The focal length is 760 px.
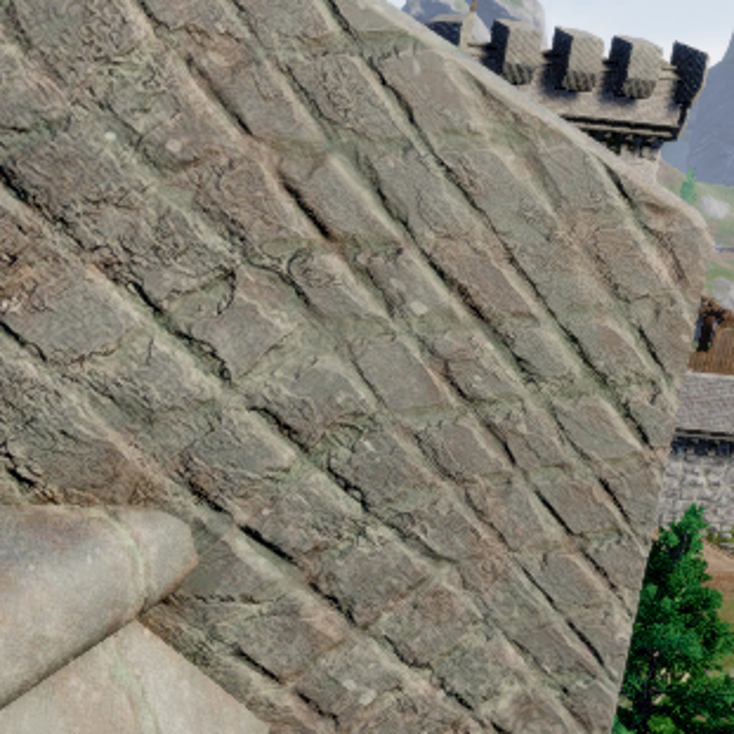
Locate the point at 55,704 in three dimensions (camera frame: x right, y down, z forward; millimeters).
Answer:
(-429, 464, 988)

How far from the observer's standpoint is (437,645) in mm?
1392

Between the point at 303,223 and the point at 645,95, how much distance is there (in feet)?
109

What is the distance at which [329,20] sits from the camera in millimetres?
1047

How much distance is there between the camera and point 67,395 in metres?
1.04

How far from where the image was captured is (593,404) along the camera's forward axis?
1.38m

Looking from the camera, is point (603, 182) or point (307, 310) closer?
point (307, 310)

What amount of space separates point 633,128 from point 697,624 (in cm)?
2174

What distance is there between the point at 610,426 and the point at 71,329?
921 millimetres

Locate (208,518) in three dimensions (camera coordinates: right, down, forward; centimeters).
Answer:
(-25, 24, 117)

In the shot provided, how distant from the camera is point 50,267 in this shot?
985mm

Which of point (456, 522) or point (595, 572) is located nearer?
point (456, 522)

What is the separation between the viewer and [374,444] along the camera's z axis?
4.08 feet

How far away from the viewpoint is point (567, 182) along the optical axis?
1.25 meters

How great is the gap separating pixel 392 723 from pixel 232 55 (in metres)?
1.16

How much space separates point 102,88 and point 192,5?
163 millimetres

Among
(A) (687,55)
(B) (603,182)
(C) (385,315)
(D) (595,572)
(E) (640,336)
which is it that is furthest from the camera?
(A) (687,55)

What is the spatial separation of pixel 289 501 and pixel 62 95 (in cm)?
69

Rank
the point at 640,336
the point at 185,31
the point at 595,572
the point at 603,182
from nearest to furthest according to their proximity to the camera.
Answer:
the point at 185,31, the point at 603,182, the point at 640,336, the point at 595,572

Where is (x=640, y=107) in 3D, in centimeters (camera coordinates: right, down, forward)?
(1017, -1008, 3146)

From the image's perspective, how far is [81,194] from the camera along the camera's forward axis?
0.98 meters

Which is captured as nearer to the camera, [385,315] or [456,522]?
[385,315]

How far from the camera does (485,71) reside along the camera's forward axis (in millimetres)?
1189
